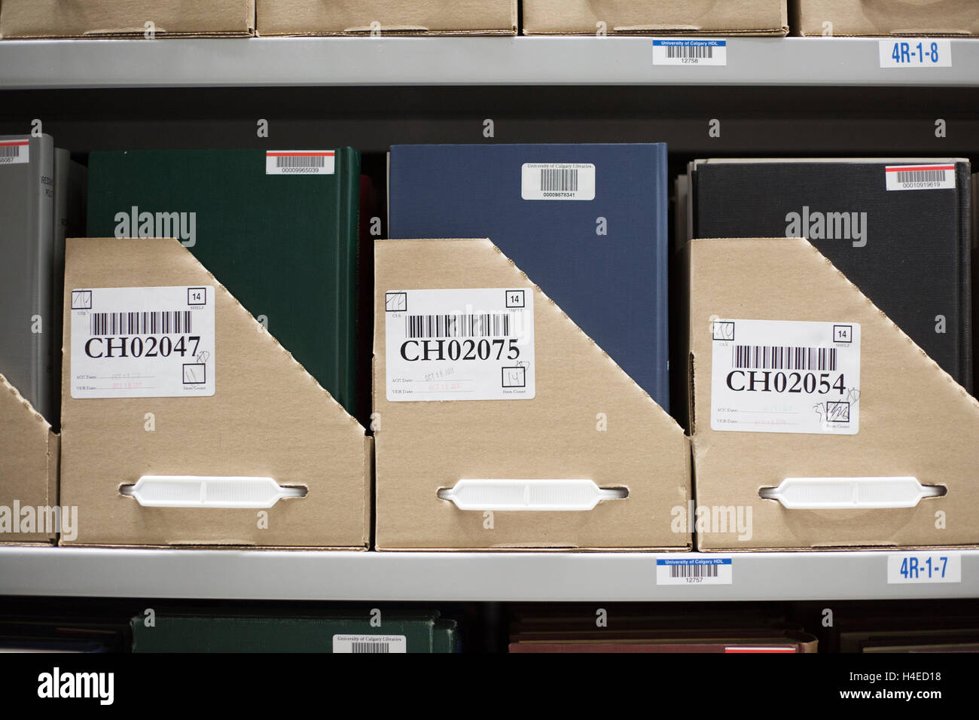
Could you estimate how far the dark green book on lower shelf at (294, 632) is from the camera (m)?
0.70 m.
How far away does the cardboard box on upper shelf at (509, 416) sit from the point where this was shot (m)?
0.66 m.
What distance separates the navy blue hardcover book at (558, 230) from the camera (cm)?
68 cm.
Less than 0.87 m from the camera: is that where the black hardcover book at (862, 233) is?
Yes.
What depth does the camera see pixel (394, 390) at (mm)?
665 mm.
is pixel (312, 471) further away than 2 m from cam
No.
